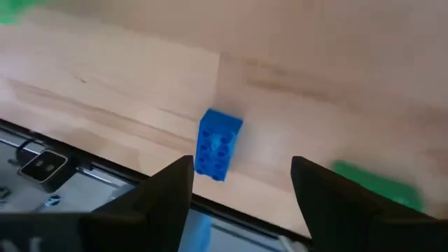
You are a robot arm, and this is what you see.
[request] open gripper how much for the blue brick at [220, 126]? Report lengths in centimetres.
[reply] Roughly 3.1cm.
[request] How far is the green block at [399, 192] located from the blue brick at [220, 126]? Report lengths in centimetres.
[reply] Roughly 14.8cm.
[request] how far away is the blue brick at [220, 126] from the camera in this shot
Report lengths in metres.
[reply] Roughly 0.178m.
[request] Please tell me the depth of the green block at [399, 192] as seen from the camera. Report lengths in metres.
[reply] Roughly 0.173m.
